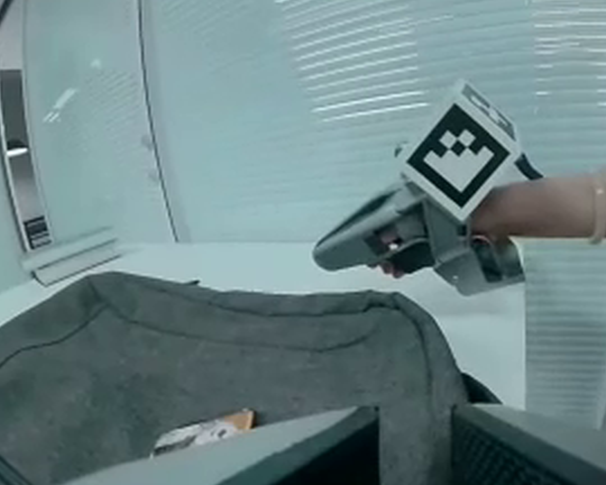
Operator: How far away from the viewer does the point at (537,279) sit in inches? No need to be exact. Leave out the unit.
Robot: 20
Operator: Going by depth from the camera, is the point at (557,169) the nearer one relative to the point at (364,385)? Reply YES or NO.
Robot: NO.
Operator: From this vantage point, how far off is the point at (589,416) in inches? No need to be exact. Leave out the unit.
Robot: 20
